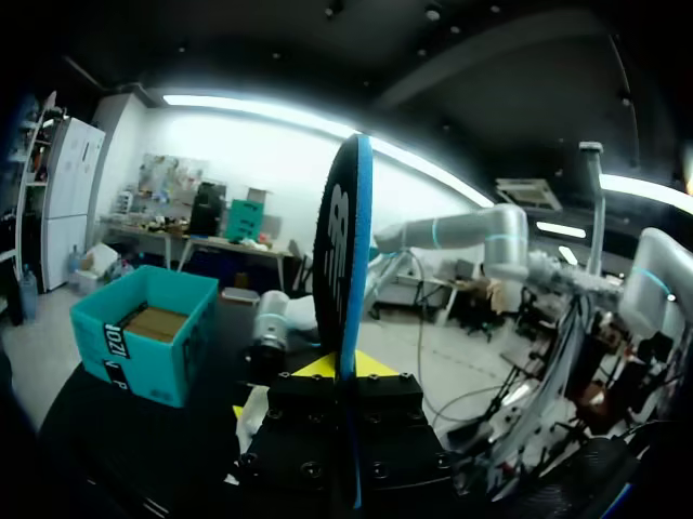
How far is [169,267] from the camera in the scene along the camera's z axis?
2.067 m

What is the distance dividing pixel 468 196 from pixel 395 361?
3.433 meters

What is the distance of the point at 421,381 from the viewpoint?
6.288 ft

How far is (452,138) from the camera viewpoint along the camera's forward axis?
3297mm

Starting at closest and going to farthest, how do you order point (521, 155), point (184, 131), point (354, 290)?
point (354, 290) < point (184, 131) < point (521, 155)

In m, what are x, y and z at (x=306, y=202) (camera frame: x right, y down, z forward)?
(-0.564, -0.871, 3.059)

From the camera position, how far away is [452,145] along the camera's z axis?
3.376 m

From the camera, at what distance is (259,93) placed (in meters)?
2.257

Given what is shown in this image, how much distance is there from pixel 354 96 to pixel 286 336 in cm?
343.2

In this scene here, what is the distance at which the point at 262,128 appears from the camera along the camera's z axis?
2662 mm

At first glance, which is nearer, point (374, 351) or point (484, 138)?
point (374, 351)

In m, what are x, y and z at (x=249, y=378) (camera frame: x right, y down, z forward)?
(-0.239, 0.277, 0.472)

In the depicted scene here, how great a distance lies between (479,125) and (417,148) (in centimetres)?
112.5

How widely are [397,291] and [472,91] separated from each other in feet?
11.005

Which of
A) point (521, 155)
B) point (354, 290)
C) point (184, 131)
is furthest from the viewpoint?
point (521, 155)

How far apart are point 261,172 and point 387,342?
2.757 m

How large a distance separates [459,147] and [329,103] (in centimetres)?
243.0

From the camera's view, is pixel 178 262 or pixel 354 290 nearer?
pixel 354 290

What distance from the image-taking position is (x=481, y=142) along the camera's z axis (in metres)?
3.040

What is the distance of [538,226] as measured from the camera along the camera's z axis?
12.540 ft

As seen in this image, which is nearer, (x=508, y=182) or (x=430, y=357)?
(x=430, y=357)

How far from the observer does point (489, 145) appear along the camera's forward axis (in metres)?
2.989

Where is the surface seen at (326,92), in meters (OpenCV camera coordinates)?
(-0.301, -2.461, 2.561)
